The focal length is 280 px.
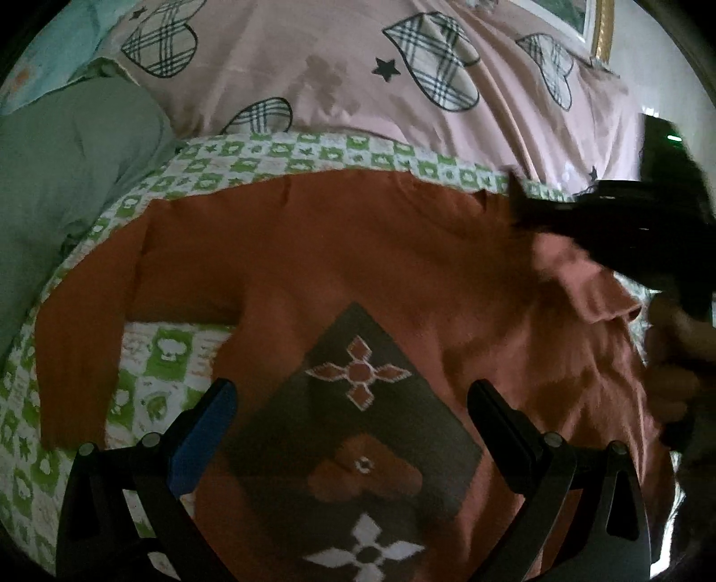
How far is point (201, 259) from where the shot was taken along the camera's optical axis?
23.2 centimetres

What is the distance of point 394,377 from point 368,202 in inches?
8.34

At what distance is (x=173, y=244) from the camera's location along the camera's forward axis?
238mm

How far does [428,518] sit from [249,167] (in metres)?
0.430

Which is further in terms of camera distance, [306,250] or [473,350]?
[306,250]

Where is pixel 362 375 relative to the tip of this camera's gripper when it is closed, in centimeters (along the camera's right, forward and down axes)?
(0.7, 6.1, 1.9)

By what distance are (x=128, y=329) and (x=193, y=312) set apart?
6.8 centimetres

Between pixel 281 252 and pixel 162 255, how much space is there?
12.7 cm

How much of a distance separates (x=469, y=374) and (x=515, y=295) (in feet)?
0.432

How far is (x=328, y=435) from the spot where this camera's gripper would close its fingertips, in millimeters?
60

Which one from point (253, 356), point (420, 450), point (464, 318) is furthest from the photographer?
point (464, 318)

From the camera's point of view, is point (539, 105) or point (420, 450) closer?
point (420, 450)

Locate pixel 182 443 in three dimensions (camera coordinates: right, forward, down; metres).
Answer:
(-0.051, 0.063, 0.043)

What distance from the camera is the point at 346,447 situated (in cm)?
15.5

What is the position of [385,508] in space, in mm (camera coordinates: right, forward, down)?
(20, 131, 125)

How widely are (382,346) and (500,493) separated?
0.148 meters

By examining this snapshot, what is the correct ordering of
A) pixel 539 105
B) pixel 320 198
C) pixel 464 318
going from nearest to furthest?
pixel 464 318, pixel 320 198, pixel 539 105

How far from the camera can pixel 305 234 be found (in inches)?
10.51

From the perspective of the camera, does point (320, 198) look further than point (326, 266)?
Yes

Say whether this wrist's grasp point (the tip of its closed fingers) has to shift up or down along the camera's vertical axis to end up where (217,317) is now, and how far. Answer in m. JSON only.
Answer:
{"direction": "up", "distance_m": 0.021}

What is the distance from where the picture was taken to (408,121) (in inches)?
15.85

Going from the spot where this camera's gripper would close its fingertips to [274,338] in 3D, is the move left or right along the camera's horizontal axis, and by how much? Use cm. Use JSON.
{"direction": "left", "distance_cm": 5.6}

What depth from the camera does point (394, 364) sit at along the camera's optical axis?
0.661 feet

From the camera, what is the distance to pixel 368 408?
176 mm

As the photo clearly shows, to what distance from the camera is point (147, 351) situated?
0.174 metres

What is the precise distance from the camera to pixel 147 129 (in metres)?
0.289

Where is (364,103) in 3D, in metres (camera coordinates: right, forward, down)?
(0.021, 0.370, -0.325)
